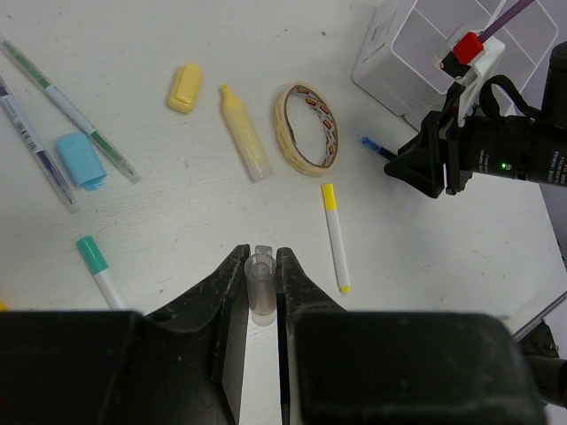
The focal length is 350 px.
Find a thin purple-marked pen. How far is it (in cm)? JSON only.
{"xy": [31, 142], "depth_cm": 26.7}
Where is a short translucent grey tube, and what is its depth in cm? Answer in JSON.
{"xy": [261, 297], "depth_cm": 12.8}
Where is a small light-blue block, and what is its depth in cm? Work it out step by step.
Pixel: (82, 159)
Edge pixels: (66, 135), (97, 188)
Size in pixels = sqrt((97 - 66)^2 + (188 - 135)^2) = 61 px
Actual size: about 4.7 cm
Distance = focal length * actual size / size in pixels = 350 * 4.7 / 61 = 27.0 cm
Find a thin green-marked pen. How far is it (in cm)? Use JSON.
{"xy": [72, 110], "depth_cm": 28.4}
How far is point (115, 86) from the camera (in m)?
0.309
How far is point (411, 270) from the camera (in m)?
0.444
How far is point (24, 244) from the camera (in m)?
0.262
